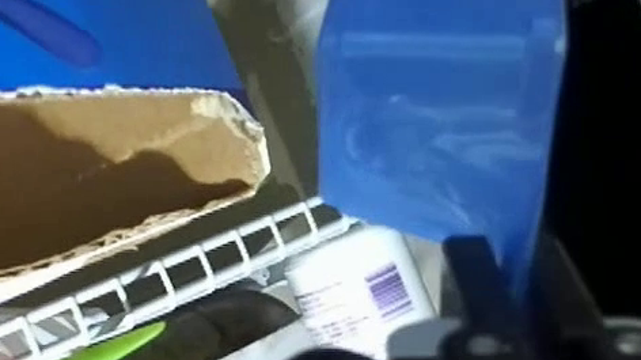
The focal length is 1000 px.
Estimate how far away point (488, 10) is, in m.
0.159
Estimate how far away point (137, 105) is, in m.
0.345
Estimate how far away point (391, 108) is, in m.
0.165
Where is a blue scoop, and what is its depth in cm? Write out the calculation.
Pixel: (447, 50)
Edge pixels: (316, 58), (559, 92)
Apparent size = √((559 - 316)² + (92 - 58)²) = 245 px
Actual size ≈ 4.0 cm
Distance from the camera = focal length × actual size / apparent size = 1000 × 4.0 / 245 = 16.3 cm
